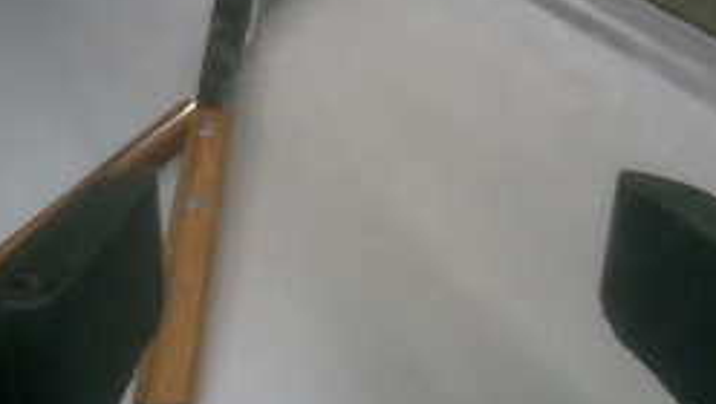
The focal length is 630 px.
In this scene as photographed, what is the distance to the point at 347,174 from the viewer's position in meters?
0.21

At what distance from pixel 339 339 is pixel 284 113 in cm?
8.7

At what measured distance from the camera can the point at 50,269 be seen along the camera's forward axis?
67 millimetres

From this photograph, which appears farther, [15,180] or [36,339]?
[15,180]

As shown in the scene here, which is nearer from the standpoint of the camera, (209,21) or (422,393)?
(422,393)

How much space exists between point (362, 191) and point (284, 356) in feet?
0.19

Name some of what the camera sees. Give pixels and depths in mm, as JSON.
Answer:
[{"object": "knife", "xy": [206, 163], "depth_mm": 200}]

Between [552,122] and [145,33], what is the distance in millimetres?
169

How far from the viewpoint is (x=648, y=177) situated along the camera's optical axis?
0.319ft

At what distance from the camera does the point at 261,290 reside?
192 millimetres

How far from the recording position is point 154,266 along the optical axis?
0.304ft

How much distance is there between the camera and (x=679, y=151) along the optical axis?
0.20 meters

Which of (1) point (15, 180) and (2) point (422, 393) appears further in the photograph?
(1) point (15, 180)

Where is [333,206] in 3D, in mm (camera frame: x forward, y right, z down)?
(204, -8, 1)

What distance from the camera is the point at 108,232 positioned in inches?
2.97

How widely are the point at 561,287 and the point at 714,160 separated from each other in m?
0.07

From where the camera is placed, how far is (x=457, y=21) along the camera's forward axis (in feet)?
0.79

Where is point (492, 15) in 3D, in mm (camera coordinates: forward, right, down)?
(239, 51, -72)
